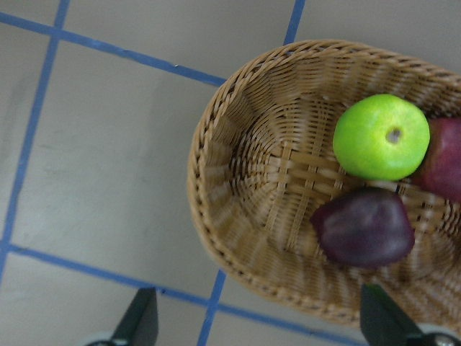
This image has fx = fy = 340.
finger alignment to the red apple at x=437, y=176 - 16.5 cm to the right, then 4.0 cm up
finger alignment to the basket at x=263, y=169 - 2.0 cm to the right, then 4.1 cm up
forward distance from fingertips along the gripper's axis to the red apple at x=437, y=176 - 13.4 cm
